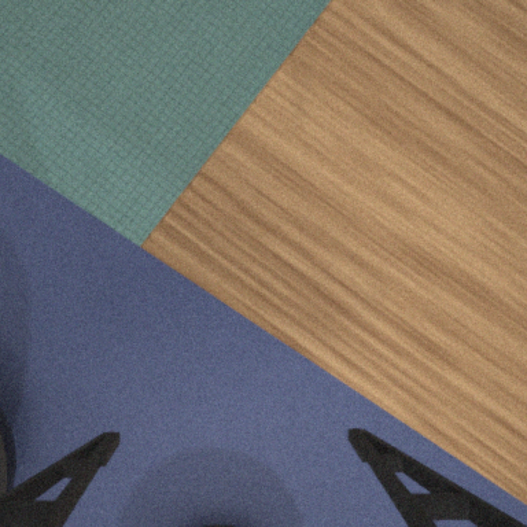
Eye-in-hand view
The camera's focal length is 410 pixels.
Input: If you want to line up with the spot at (489, 14), is it a left or a right move?
Output: right
Input: Report the horizontal and vertical correction that brings the gripper in line with the spot at (327, 103). In cm, please. Don't use digits.
Output: right by six centimetres, up by seventeen centimetres
Input: Is 20 centimetres more than the distance from the fingertips to the spot at (220, 526)? (yes/no)
Output: yes
Input: vertical offset, wrist-cam image, gripper line to the spot at (489, 14)
In cm, please. Don't use digits.
Output: up by twenty-three centimetres
Input: Along the approach direction, how far is the spot at (327, 103) past the fingertips, in cm? Don't use digits.
Output: ten centimetres
